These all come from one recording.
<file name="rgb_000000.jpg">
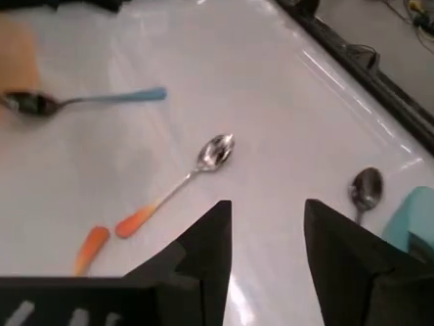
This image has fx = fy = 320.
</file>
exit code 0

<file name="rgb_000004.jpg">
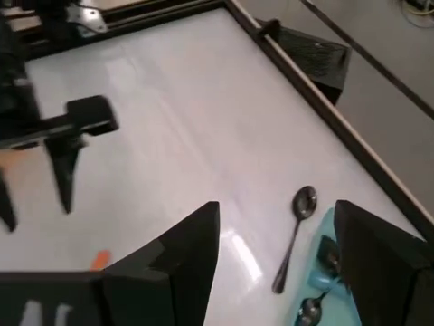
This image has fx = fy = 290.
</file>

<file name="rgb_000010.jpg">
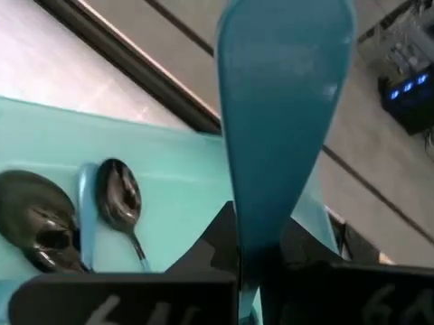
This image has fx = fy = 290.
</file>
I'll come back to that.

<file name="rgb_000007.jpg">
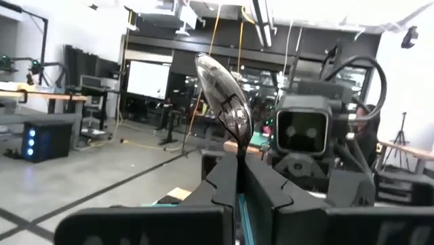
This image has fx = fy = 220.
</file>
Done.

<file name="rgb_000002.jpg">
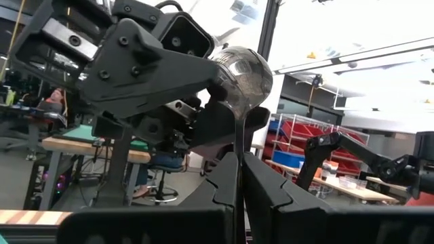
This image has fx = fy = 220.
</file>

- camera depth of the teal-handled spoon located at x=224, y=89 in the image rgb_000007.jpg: 4.1 inches.
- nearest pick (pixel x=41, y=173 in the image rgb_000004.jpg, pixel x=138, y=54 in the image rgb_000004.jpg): Pixel x=41, y=173 in the image rgb_000004.jpg.
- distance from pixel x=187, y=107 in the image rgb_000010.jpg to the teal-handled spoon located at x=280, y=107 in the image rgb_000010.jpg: 9.5 inches.
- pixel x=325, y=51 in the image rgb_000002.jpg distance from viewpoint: 126.7 inches.
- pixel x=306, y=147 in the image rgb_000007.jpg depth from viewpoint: 7.4 inches.
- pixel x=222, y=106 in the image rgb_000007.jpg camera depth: 4.2 inches.
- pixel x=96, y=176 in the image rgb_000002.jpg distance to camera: 105.0 inches.
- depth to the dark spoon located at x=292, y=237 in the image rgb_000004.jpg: 17.3 inches.
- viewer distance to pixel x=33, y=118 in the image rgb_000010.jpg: 8.4 inches.
